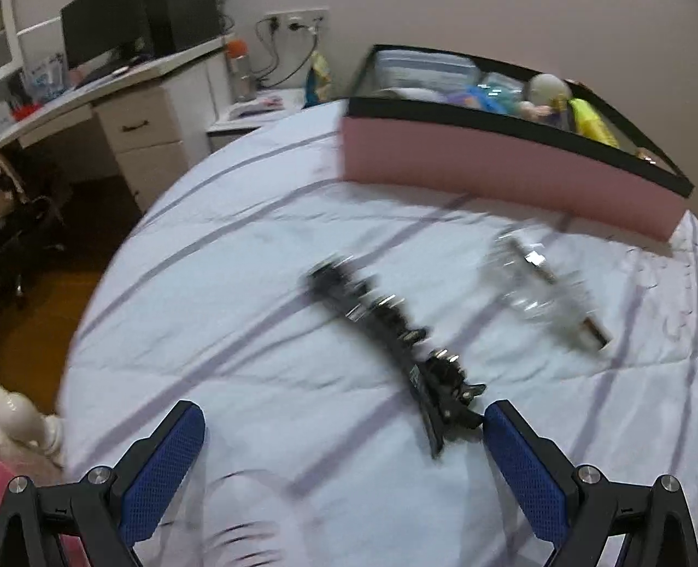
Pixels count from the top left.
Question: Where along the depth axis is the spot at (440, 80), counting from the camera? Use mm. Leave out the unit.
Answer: 241

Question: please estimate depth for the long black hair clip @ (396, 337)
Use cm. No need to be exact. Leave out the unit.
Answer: 12

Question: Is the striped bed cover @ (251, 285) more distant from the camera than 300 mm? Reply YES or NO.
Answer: NO

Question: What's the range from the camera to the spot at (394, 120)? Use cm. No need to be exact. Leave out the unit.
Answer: 18

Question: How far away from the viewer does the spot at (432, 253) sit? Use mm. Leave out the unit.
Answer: 164

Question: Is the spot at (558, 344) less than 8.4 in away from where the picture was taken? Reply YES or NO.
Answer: YES

